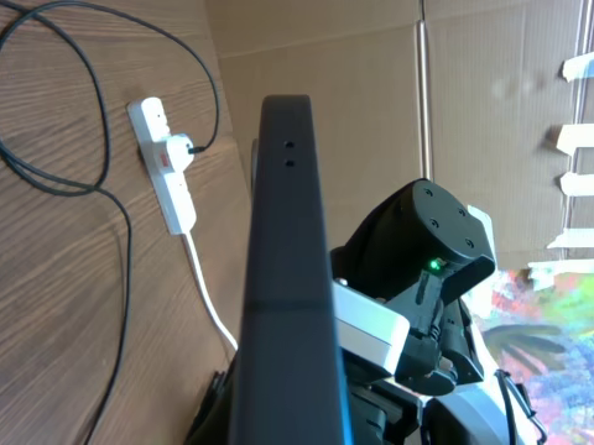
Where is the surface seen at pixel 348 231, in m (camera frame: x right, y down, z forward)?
(0.130, 0.023, 1.025)

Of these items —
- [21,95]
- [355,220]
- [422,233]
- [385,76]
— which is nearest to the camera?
[422,233]

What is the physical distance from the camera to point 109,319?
1.568ft

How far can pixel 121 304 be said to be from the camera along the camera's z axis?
504 millimetres

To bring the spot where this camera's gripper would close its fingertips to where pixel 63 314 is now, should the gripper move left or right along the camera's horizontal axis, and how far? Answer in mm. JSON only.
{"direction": "left", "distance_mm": 240}

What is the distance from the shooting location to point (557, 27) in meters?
0.779

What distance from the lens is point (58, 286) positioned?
40.9 cm

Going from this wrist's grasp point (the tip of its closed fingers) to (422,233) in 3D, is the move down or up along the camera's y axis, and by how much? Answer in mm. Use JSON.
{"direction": "up", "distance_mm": 28}

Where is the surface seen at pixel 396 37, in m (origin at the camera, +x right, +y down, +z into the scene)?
(0.206, -0.383, 0.832)

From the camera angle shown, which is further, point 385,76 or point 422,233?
point 385,76

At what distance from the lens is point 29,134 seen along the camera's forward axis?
0.392 meters

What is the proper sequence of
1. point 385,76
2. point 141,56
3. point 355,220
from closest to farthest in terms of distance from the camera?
point 141,56
point 385,76
point 355,220

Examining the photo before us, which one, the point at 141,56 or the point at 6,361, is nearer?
the point at 6,361

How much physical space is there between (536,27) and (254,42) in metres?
0.570

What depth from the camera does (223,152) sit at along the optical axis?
2.910ft

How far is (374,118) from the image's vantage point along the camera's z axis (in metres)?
0.902

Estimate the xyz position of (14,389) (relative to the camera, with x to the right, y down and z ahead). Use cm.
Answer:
(-25.0, 14.8, 34.9)

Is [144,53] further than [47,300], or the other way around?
[144,53]

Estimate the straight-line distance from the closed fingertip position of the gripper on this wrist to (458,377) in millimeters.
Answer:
242

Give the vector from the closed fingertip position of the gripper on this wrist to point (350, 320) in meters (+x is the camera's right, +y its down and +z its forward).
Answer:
(0.023, 0.005, 0.065)

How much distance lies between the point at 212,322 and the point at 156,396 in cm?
20.3

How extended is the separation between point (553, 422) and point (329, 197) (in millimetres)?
977

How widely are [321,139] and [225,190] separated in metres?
0.254

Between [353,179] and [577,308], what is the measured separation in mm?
669

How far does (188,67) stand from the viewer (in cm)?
75.5

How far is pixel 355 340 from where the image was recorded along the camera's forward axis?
0.519 ft

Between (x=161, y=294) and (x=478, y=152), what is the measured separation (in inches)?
28.57
